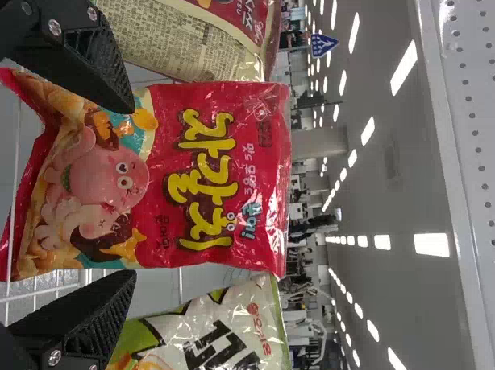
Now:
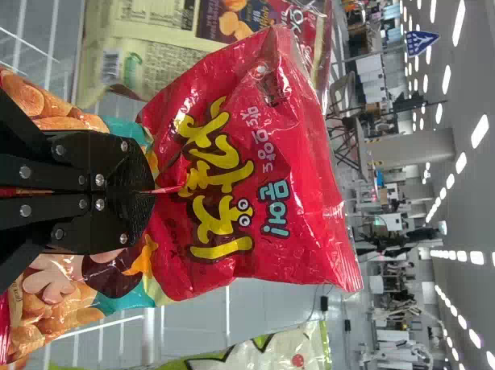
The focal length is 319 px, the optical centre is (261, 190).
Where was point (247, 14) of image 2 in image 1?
out of view
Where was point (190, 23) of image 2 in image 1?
out of view
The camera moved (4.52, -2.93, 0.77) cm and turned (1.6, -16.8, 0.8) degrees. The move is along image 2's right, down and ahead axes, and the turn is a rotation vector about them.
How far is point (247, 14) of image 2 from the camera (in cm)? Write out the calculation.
Same point in image 1: out of view, so can't triangulate
Depth by eye ≈ 28.7 cm
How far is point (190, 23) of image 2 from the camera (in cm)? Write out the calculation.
Same point in image 1: out of view, so can't triangulate
Depth by eye ≈ 27.5 cm
